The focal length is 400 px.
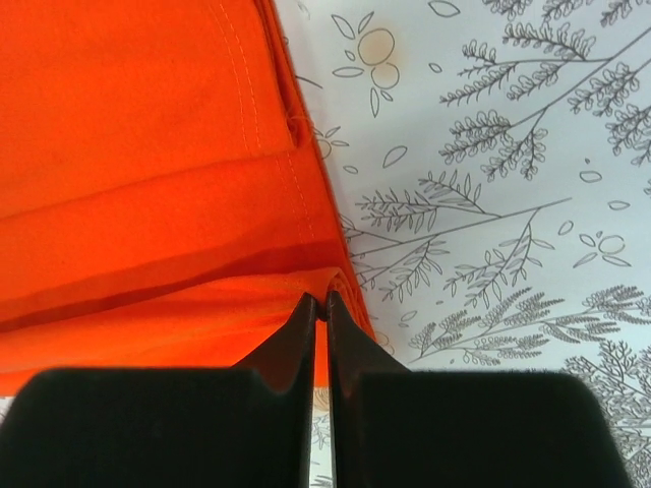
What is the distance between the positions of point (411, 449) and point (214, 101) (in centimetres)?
15.5

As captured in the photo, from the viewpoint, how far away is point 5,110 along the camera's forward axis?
183 millimetres

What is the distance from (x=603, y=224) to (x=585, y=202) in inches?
0.44

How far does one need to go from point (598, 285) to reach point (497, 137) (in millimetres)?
73

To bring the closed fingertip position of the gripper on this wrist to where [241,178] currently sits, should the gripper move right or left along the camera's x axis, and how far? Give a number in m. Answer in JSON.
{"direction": "left", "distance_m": 0.035}

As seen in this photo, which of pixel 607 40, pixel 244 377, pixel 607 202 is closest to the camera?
pixel 244 377

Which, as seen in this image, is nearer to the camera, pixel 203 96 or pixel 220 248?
pixel 203 96

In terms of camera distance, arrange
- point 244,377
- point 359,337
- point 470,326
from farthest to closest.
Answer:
point 470,326
point 359,337
point 244,377

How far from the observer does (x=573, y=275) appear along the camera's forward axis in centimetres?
15.7

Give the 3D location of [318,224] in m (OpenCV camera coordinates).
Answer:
(-0.003, -0.010, 0.172)

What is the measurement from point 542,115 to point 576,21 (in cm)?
2.8

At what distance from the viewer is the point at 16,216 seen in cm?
21.5

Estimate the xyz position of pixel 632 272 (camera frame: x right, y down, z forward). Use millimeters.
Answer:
(117, 9, 151)

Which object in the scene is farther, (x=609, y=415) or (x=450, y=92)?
(x=609, y=415)

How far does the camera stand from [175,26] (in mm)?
147

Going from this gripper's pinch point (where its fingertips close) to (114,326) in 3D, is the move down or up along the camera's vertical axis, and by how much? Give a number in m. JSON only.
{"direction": "down", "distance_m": 0.025}

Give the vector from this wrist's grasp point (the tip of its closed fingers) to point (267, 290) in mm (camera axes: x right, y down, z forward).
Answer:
(-26, 0, 36)

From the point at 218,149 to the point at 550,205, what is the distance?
0.432 feet

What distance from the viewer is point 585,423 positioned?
1.21 inches

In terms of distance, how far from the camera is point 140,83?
161 millimetres

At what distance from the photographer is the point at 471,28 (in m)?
0.128

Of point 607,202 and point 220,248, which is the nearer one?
point 607,202

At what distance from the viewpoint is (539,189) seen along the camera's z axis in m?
0.146

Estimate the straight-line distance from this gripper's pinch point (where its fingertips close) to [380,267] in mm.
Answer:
40

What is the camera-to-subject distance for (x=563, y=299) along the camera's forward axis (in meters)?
0.163

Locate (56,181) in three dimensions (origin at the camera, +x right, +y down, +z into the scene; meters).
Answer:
(-0.132, -0.033, 0.193)

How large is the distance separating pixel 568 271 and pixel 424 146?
76 millimetres
